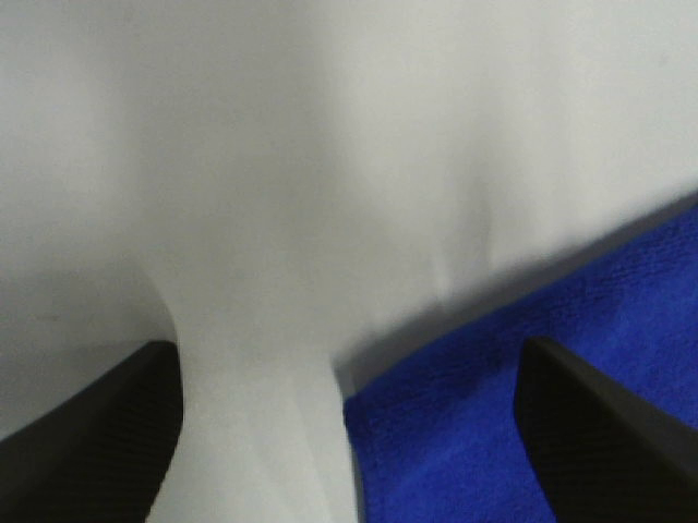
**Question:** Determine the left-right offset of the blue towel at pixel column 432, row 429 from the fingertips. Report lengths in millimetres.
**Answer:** 23 millimetres to the right.

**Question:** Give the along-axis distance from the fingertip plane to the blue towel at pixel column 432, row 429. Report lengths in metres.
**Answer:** Looks like 0.013 metres.

